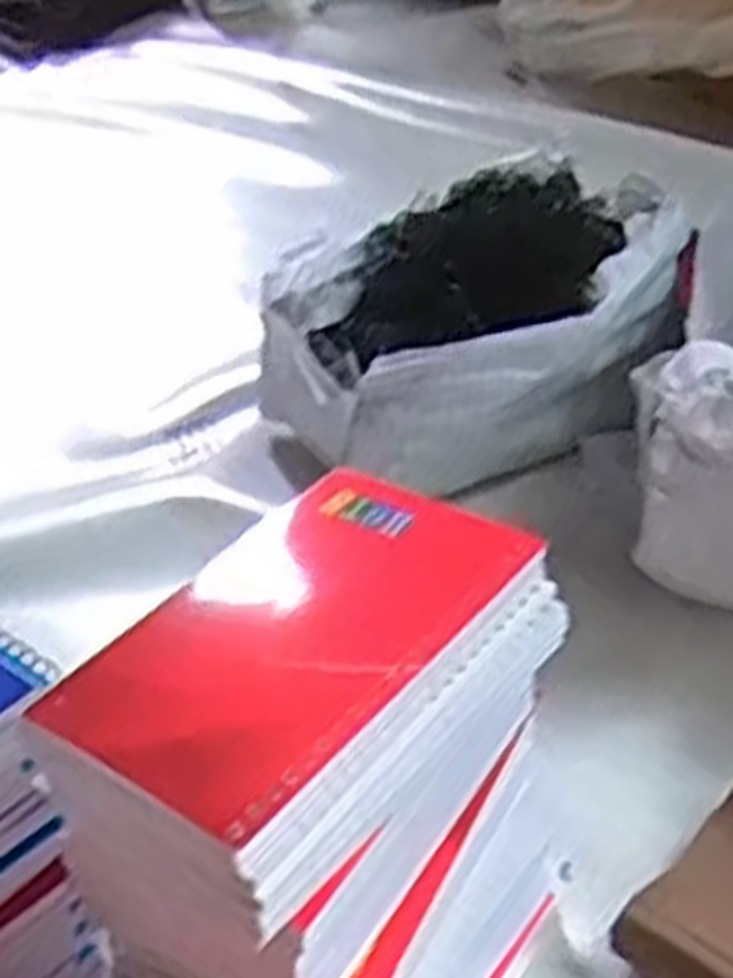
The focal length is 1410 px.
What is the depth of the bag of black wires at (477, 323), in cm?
66.1
